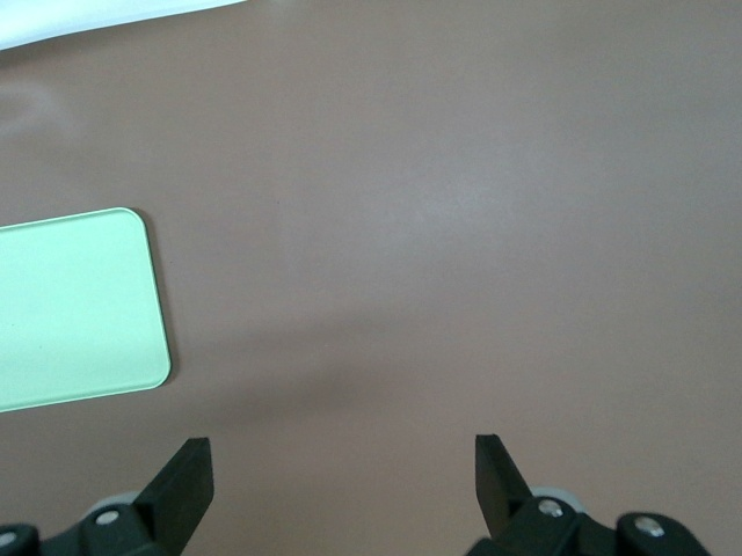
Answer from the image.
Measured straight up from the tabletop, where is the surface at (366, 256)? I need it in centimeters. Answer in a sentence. Its height is 0.0 cm.
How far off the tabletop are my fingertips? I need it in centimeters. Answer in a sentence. I'd estimate 48.0 cm.
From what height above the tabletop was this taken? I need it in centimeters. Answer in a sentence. The camera is at 64.0 cm.
